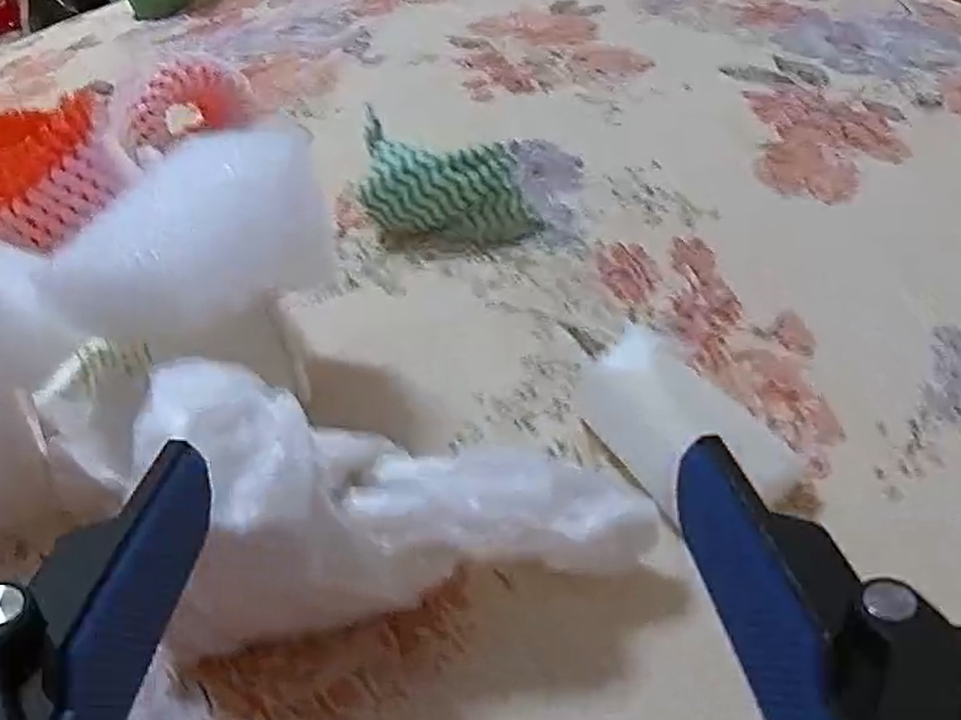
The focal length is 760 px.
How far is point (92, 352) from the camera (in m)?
0.209
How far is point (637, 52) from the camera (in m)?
0.536
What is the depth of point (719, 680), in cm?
16.1
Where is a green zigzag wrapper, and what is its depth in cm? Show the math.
Position in the image: (463, 195)
Edge pixels: (369, 171), (521, 190)
Size in the image = sqrt((521 - 369)^2 + (190 - 171)^2) = 153 px
Physical size ≈ 7.0 cm
Distance = focal length * physical size / size in the image = 760 * 7.0 / 153 = 34.8 cm
